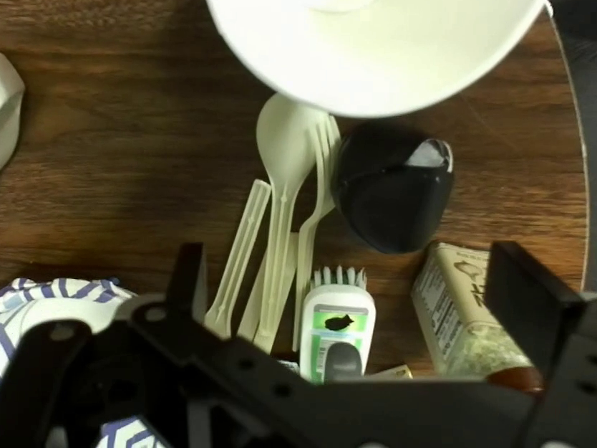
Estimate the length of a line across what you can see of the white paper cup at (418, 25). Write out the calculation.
Physical span ≈ 8.2 cm
Endpoints: (216, 25), (530, 25)
Apparent span = 530 − 216 = 314 px
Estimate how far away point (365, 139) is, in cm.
24.3
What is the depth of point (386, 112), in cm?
14.4
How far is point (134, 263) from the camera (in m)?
0.31
